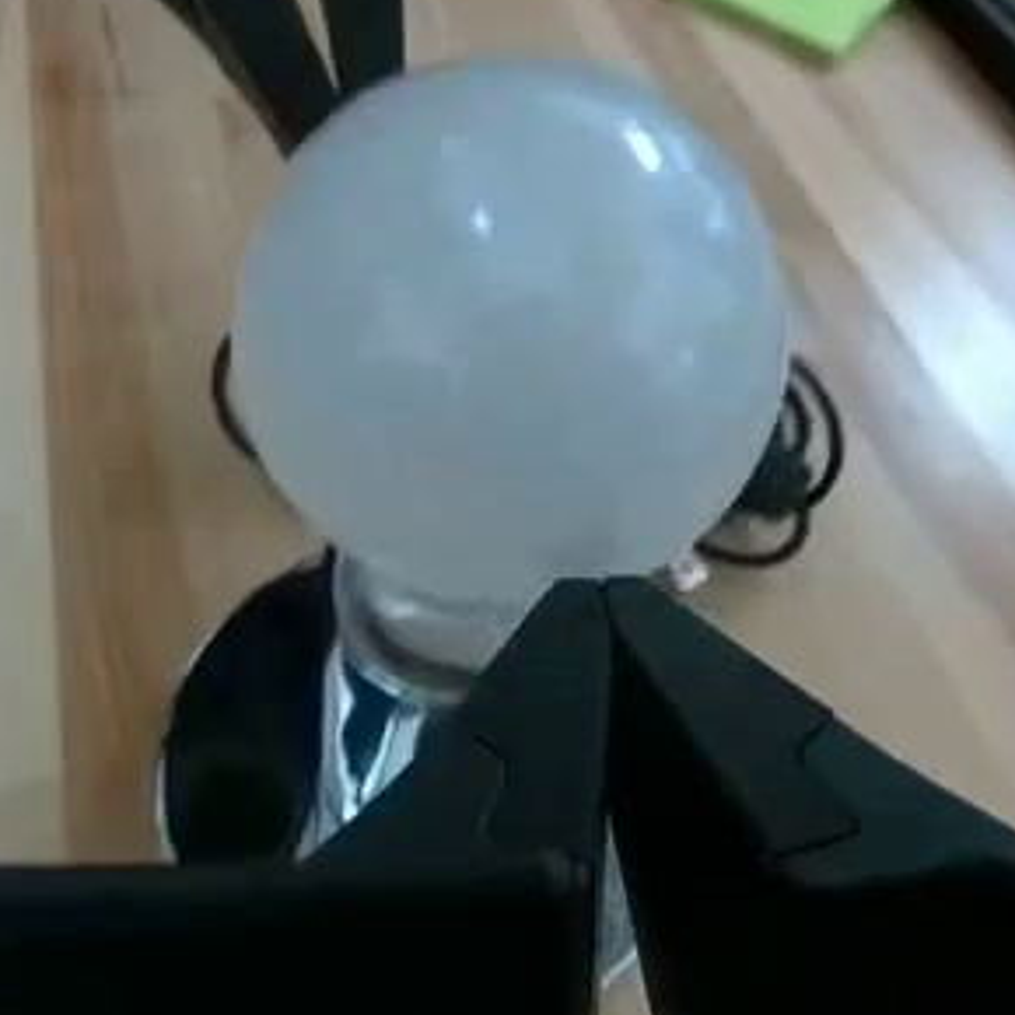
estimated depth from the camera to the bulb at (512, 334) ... 0.125 m
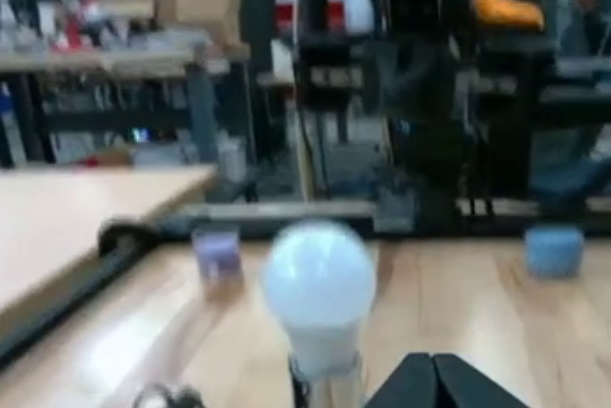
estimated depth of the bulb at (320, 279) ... 0.281 m
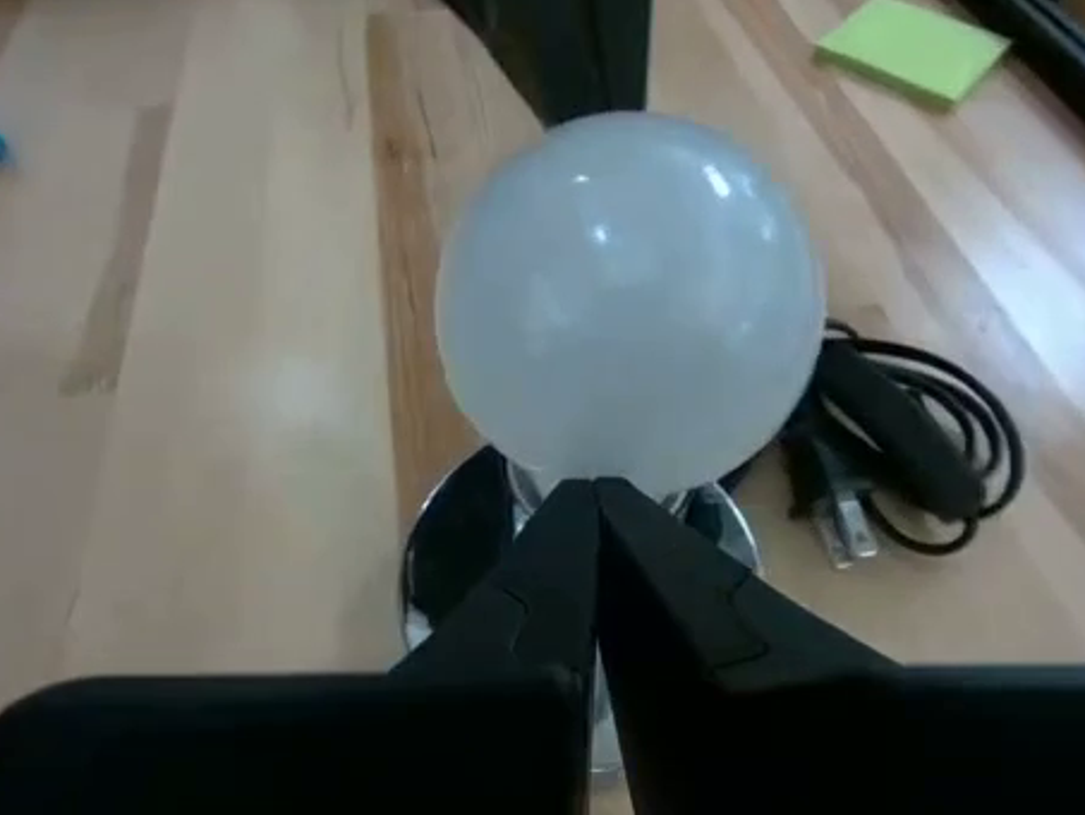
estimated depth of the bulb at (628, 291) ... 0.102 m
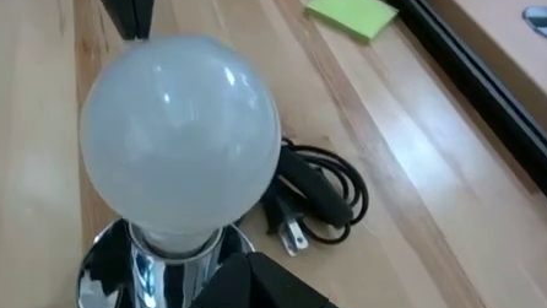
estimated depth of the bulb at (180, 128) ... 0.106 m
